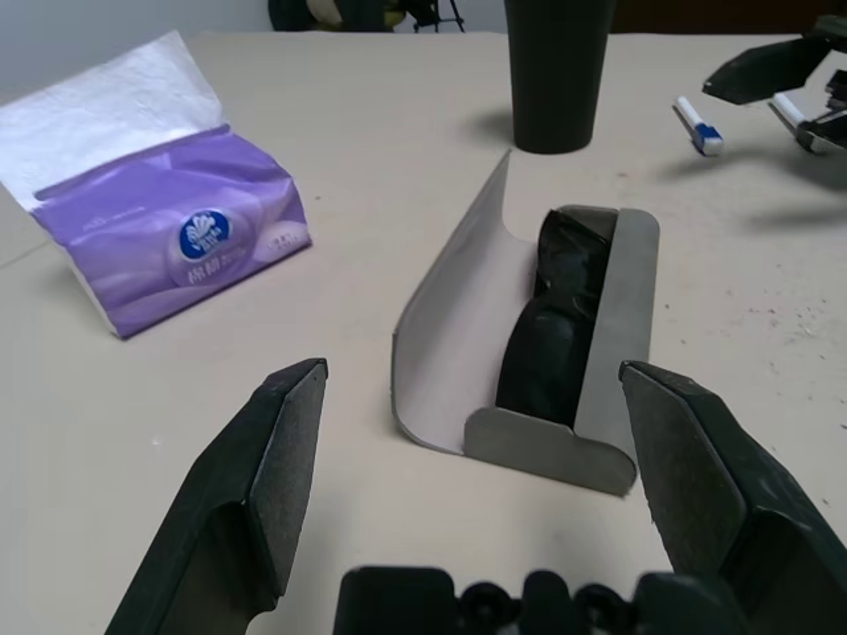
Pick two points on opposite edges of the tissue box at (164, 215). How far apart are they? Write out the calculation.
True size ≈ 12.2 cm
Edges: (91, 70), (206, 297)
Size in pixels = sqrt((206 - 91)^2 + (297 - 70)^2) = 254 px
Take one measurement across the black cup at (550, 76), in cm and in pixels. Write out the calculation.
True size ≈ 6.3 cm
Edges: (511, 76), (600, 76)
Size in pixels = 600 - 511 = 89 px
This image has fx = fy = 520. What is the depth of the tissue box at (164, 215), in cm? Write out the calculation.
Depth = focal length * true size / size in pixels = 520 * 12.2 / 254 = 25.0 cm
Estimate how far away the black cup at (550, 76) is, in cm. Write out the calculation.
Depth = focal length * true size / size in pixels = 520 * 6.3 / 89 = 36.8 cm
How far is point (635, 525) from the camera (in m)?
0.164
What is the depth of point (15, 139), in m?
0.234
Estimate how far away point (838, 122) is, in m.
0.304
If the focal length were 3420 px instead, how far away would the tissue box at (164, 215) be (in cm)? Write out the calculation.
Depth = focal length * true size / size in pixels = 3420 * 12.2 / 254 = 164.3 cm
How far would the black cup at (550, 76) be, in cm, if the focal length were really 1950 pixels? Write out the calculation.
Depth = focal length * true size / size in pixels = 1950 * 6.3 / 89 = 138.0 cm
